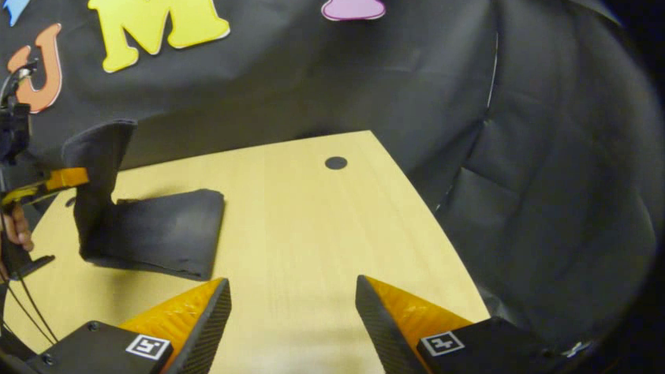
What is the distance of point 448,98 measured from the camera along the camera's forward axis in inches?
26.59

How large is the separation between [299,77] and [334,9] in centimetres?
21.4

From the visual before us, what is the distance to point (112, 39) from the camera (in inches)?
13.07

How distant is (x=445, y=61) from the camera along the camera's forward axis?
0.59 metres

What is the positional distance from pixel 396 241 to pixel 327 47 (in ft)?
1.63

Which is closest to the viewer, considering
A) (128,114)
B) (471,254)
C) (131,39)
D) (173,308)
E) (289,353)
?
(173,308)

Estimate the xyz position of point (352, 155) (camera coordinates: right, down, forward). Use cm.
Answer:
(4.9, -8.5, 61.3)

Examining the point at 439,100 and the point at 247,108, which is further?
the point at 439,100

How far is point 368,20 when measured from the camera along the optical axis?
48.8 cm

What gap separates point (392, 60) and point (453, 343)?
0.68 metres

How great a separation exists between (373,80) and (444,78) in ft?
0.75

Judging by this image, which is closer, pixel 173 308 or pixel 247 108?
pixel 173 308

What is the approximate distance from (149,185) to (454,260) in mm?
724

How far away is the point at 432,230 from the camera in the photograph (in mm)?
422

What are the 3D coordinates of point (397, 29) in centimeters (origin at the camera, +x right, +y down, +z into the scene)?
(18.6, -44.8, 51.9)

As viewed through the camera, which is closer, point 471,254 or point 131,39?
point 131,39

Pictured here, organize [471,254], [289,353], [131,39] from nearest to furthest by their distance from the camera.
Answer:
[289,353], [131,39], [471,254]

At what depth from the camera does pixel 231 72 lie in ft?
1.61

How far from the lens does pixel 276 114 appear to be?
1.993ft

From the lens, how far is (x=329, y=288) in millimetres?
345

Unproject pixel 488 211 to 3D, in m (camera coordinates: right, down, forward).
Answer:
(0.573, 0.104, 0.794)

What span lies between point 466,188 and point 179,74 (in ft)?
3.25

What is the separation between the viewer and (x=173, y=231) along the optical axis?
0.38m
